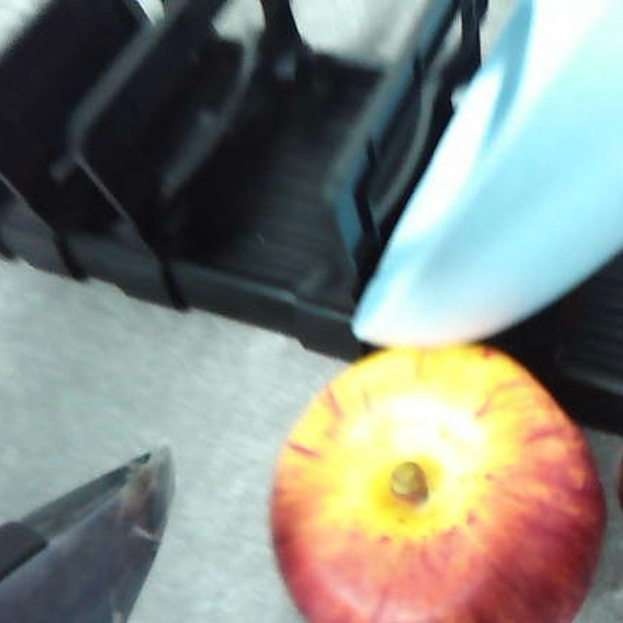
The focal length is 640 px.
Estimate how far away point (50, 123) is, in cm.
21.0
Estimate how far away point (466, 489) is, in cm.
11.5
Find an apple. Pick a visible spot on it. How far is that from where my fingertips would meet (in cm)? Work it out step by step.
Where the fingertips would meet: pixel (399, 464), depth ≈ 13.4 cm
Apple: pixel (438, 502), depth ≈ 11.6 cm
Forward = object depth − fingertip depth = 11.6 − 13.4 = -1.8 cm
Right of the fingertips ≈ 0.7 cm
Down from the fingertips ≈ 0.4 cm
Straight-line distance = √(forward² + right² + down²) = √((-1.8)² + 0.7² + 0.4²) = 2.0 cm
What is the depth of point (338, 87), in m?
0.250
